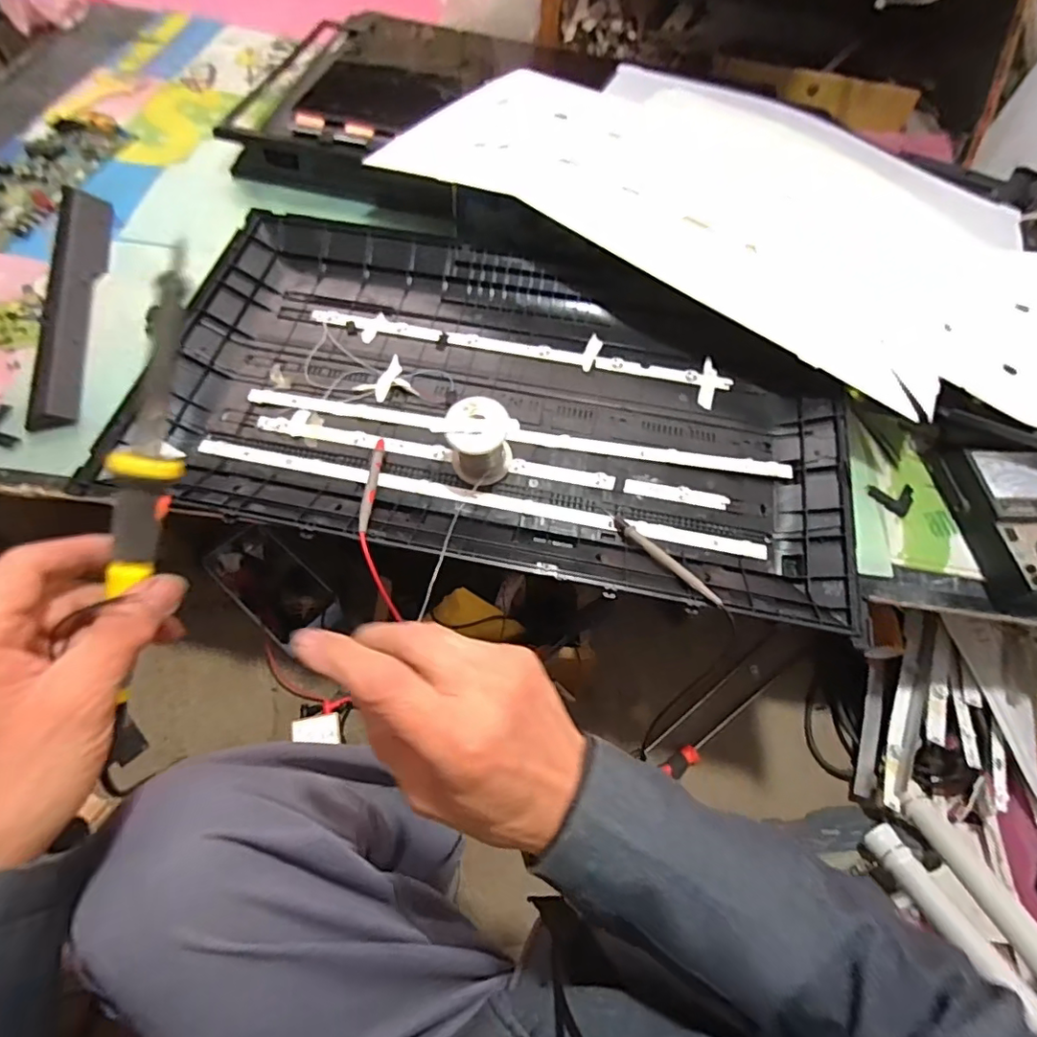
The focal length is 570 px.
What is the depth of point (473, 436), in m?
0.526
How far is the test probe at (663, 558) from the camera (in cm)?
52.7
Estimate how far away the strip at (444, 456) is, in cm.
59.8
